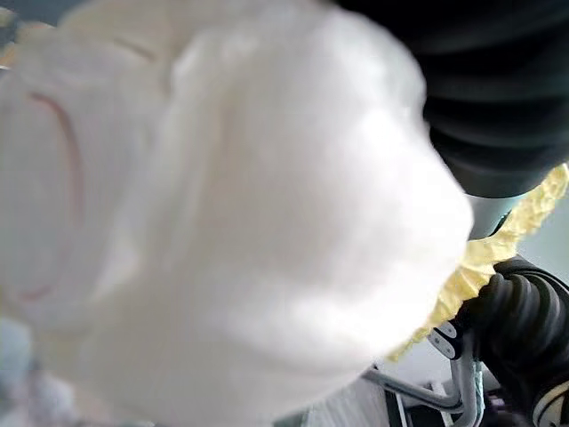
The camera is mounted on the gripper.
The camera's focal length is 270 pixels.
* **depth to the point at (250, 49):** 2.5in
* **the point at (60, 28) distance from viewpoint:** 2.7in
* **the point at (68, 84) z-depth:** 2.6in
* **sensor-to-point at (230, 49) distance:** 2.5in
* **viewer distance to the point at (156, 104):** 2.5in
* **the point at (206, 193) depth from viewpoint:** 2.6in
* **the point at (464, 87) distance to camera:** 2.2in
